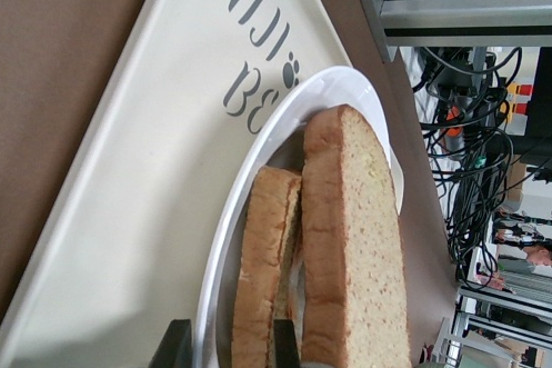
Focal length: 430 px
Ignoring sideways offset, the plate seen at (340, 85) is ahead of the fingertips along the tool axis by 7.0cm.
Straight-line range from the fingertips to the slice seen at (355, 332): 5.3cm.
Centering the tool tip on the plate calls for a sideways translation of 5.3cm right.
Judging by the wrist camera, the tool tip reaches alignment with the plate by moving up.
